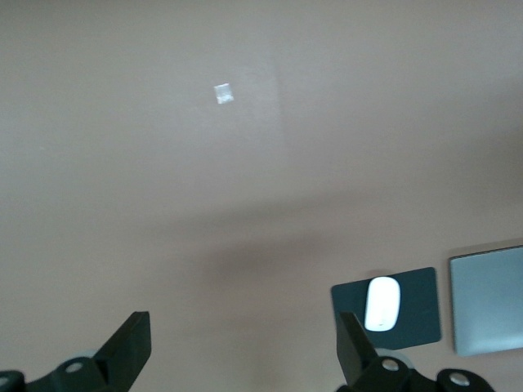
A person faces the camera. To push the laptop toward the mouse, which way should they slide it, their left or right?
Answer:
Right.
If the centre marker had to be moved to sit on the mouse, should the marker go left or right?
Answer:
Right.
